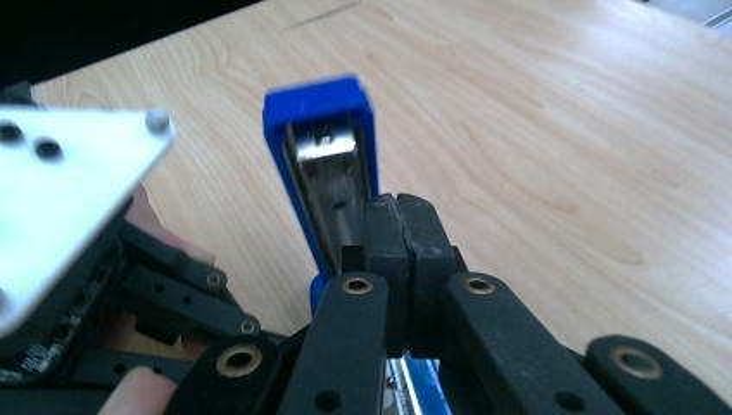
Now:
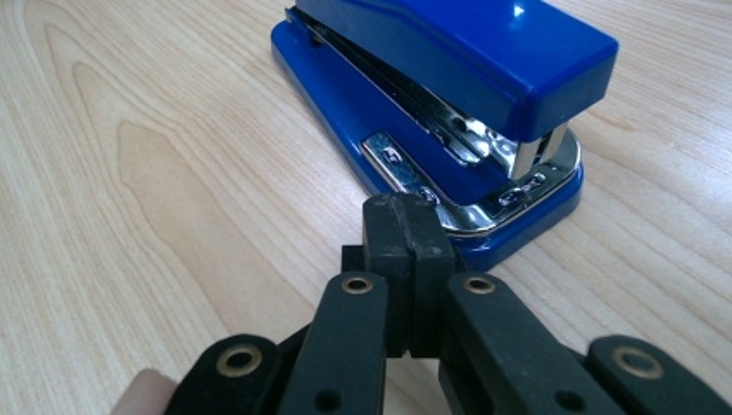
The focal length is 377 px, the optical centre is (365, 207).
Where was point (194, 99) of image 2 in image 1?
hidden
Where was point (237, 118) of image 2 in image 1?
hidden
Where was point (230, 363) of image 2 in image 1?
on the gripper
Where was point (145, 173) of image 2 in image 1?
out of view
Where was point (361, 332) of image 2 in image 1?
on the gripper
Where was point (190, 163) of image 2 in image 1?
out of view
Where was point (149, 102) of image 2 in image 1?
hidden
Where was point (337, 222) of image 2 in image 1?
out of view
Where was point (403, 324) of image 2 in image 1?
on the gripper
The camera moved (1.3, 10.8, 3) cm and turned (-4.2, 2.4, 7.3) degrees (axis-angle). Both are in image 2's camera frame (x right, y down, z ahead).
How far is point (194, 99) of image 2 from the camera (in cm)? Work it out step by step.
Same point in image 1: hidden, so can't triangulate
Depth by eye ~ 16.0 cm
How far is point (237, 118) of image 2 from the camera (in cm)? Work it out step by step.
Same point in image 1: hidden, so can't triangulate
Depth by eye ~ 15.1 cm
